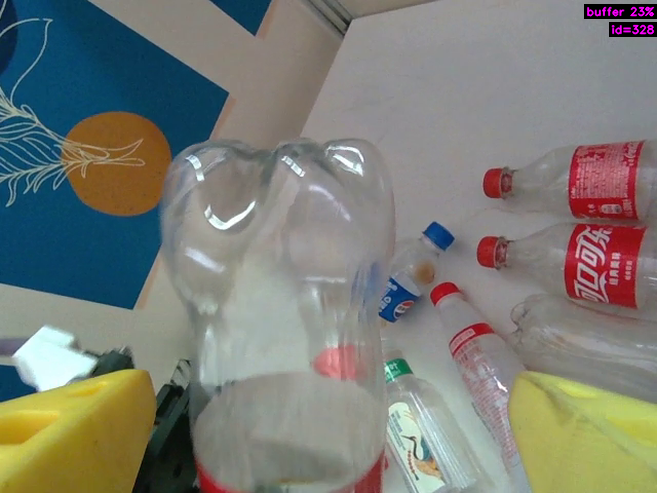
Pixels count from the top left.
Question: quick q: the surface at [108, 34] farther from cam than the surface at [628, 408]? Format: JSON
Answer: {"estimate": true}

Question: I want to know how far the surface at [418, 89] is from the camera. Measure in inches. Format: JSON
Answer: {"estimate_in": 22.2}

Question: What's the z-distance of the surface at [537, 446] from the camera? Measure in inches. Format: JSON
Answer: {"estimate_in": 3.2}

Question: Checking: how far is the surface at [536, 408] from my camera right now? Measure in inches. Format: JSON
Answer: {"estimate_in": 3.3}

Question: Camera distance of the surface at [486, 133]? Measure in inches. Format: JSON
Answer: {"estimate_in": 18.3}

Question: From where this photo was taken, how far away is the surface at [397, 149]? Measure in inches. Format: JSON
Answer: {"estimate_in": 21.9}

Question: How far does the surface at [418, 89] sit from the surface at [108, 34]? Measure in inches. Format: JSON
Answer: {"estimate_in": 17.5}

